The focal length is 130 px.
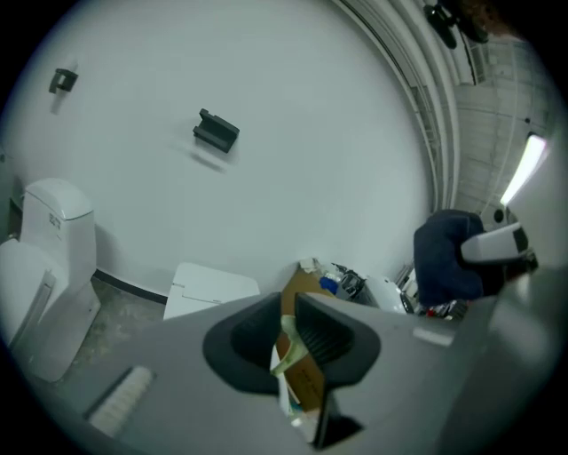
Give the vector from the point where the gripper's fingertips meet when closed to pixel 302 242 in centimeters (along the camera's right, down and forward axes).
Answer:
(9.2, 4.9, 77.4)

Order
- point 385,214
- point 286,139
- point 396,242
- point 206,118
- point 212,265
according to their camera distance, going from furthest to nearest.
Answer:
1. point 396,242
2. point 385,214
3. point 212,265
4. point 286,139
5. point 206,118

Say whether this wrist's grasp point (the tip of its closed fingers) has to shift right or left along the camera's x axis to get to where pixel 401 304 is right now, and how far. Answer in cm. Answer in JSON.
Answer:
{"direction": "right", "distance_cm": 61.1}

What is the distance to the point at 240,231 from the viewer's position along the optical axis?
2.287 ft

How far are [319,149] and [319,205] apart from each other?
12.99 inches

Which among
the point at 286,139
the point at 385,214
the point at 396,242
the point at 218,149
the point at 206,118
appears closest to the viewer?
the point at 206,118

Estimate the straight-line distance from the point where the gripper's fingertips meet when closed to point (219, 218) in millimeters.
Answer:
632

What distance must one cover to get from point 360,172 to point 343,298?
0.826 metres

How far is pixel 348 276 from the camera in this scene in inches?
30.72

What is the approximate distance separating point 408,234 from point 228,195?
2.442 metres

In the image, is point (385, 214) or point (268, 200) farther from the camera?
point (385, 214)

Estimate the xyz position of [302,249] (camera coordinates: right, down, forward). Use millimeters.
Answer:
(103, 154, 909)

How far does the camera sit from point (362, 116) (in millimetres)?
675

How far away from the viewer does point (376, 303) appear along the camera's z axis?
0.601 m

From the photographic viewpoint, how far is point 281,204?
0.723 m

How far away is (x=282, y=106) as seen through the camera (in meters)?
0.513

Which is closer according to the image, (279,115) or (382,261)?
(279,115)

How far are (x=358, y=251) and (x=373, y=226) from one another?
0.284m

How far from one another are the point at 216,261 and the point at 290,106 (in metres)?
0.926

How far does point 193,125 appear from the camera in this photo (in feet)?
1.382

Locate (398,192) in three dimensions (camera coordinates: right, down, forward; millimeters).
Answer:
(1141, -356, 1123)

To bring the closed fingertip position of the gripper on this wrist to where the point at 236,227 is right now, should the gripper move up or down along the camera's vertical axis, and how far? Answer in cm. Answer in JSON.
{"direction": "up", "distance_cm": 5.3}

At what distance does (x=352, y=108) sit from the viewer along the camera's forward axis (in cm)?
63.1

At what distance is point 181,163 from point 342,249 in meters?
1.207

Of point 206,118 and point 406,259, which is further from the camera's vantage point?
point 406,259

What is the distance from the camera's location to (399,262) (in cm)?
195.0

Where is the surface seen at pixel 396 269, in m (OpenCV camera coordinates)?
(2.017, 0.793, 2.010)
